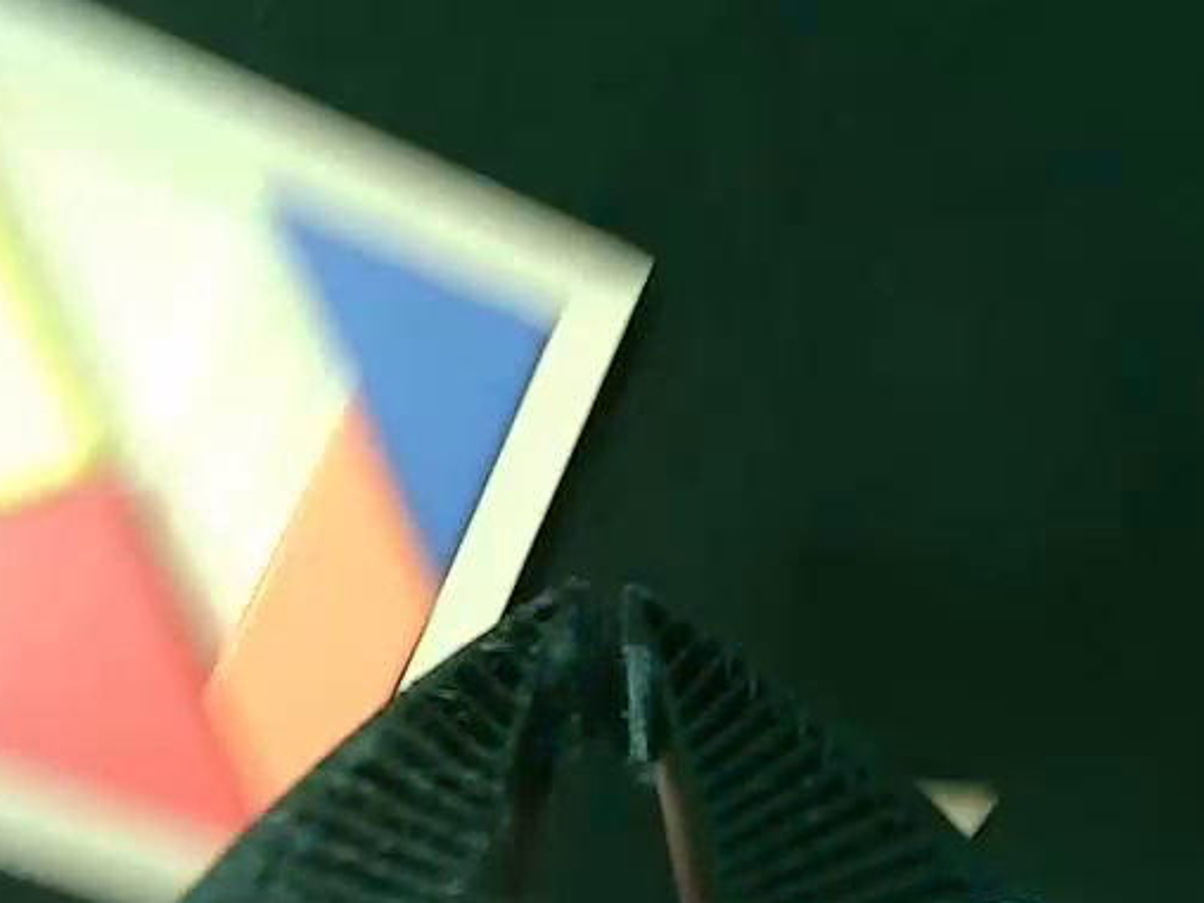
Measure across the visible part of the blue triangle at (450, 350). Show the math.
True size ≈ 2.7 cm
Opposite edges: (364, 389), (525, 318)
Size in pixels = √((525 - 364)² + (389 - 318)²) = 176 px
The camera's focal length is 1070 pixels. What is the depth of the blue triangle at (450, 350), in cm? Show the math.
Distance from the camera = focal length × true size / size in pixels = 1070 × 2.7 / 176 = 16.4 cm
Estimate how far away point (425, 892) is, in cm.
8.4
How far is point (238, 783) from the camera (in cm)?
16.2
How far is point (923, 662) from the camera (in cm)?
18.9
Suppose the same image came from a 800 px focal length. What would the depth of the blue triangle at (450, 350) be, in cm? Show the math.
Distance from the camera = focal length × true size / size in pixels = 800 × 2.7 / 176 = 12.3 cm
